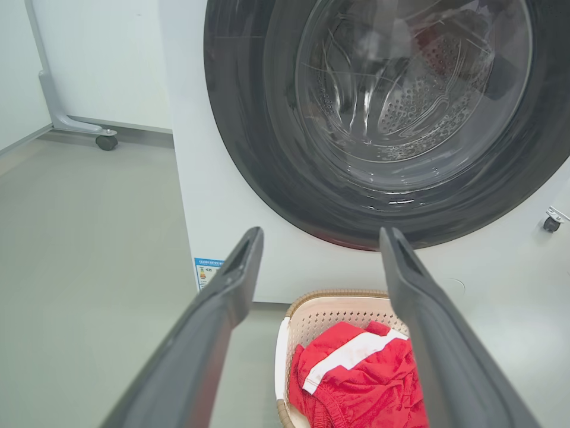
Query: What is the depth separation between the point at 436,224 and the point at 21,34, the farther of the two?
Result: ~44.8 centimeters
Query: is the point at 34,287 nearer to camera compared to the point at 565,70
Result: no
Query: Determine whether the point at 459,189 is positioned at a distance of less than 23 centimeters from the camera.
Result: no
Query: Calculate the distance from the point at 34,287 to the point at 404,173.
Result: ~72.8 centimeters
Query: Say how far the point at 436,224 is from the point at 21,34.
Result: ~120.4 centimeters
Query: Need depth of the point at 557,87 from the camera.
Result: ~31.3 centimeters
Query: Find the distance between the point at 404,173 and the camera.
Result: ~42.8 centimeters
